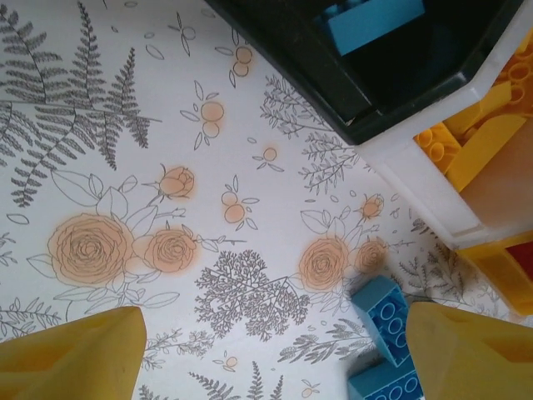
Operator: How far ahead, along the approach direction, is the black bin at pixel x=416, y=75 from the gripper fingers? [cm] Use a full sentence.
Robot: Only counting the approach direction, the black bin at pixel x=416, y=75 is forward of the fingertip plane by 10.7 centimetres.
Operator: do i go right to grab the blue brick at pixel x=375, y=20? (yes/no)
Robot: Yes.
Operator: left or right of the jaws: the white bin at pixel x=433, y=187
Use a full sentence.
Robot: Relative to my fingers, the white bin at pixel x=433, y=187 is on my right.
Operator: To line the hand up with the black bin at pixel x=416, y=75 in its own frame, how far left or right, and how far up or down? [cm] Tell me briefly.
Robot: You'd move 7.3 centimetres to the right and 5.7 centimetres up.
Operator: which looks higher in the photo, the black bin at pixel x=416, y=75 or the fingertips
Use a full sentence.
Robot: In the photo, the black bin at pixel x=416, y=75 appears higher than the fingertips.
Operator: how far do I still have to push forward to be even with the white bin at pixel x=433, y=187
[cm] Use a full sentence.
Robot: The white bin at pixel x=433, y=187 lies ahead of the gripper tips, along the gripper axis, by 11.3 centimetres.
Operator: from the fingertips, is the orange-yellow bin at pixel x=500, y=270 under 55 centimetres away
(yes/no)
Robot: Yes.
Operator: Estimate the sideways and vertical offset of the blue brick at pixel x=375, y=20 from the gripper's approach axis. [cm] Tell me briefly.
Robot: It's 5.4 centimetres to the right and 8.3 centimetres up.
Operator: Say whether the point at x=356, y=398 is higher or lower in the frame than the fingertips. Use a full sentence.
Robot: The point at x=356, y=398 is lower in the frame.
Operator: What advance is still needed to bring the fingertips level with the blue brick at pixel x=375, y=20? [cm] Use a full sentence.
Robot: Measured along the approach axis, the fingertips are short of the blue brick at pixel x=375, y=20 by 12.8 centimetres.
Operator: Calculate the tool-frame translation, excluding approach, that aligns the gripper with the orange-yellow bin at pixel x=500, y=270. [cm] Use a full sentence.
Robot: It's 17.2 centimetres to the right and 8.1 centimetres down in the gripper's frame.
